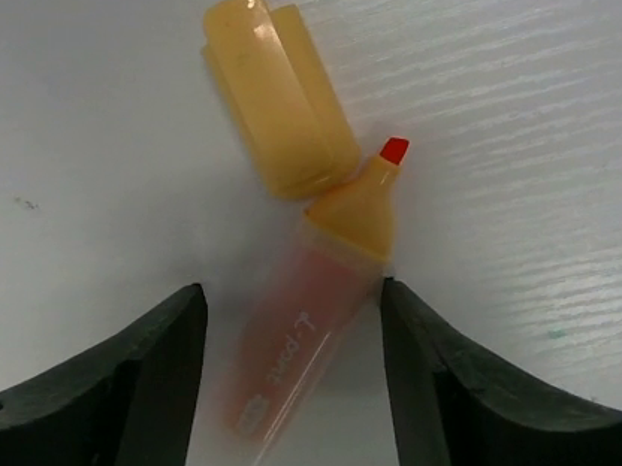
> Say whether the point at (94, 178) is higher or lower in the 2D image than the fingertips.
Higher.
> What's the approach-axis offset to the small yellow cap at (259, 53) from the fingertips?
2.6 cm.
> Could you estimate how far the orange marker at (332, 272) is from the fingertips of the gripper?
1.5 cm.
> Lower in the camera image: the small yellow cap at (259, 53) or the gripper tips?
The gripper tips.
